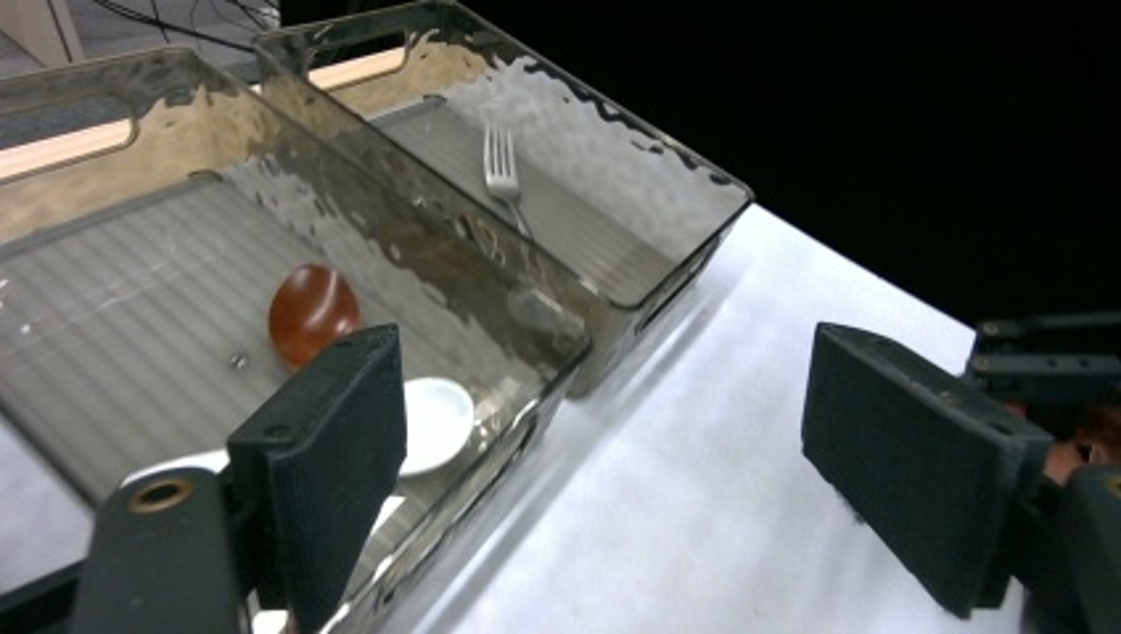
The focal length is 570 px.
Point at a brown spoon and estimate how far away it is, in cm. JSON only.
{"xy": [313, 315], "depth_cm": 26.7}
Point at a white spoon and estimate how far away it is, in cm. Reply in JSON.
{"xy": [432, 423], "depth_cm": 25.0}
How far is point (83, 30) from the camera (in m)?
1.446
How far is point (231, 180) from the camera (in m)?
0.339
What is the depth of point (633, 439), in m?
0.298
